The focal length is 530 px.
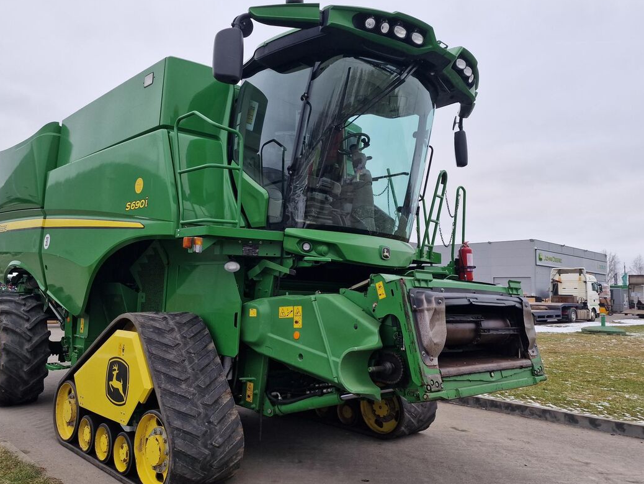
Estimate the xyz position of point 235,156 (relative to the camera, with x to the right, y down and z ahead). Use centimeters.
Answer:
(-76, -75, 464)

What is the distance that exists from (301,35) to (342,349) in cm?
239

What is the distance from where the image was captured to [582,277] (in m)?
31.8

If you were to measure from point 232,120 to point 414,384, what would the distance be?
2.92m

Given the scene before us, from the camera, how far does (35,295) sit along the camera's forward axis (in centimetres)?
681

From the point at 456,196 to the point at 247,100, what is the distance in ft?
7.46

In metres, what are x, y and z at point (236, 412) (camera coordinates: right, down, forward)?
(-0.62, 1.23, 3.81)

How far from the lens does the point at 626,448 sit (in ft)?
18.3

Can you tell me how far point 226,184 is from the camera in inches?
174

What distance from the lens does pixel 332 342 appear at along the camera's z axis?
11.7 feet

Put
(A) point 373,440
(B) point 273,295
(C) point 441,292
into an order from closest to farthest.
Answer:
(C) point 441,292 → (B) point 273,295 → (A) point 373,440

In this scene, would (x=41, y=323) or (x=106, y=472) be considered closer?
(x=106, y=472)

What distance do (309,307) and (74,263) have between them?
2883mm

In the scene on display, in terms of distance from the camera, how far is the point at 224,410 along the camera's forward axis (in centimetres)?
375

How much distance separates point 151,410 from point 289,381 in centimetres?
120

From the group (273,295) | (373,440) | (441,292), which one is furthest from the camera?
(373,440)

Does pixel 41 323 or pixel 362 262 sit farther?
pixel 41 323

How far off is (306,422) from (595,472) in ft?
9.34

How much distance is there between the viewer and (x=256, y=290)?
4350mm

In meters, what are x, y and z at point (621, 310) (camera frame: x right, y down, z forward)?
(26.63, 6.07, 49.11)

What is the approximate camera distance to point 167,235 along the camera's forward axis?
4207mm

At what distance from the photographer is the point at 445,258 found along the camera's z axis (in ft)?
130

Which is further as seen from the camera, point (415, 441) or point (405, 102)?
point (415, 441)
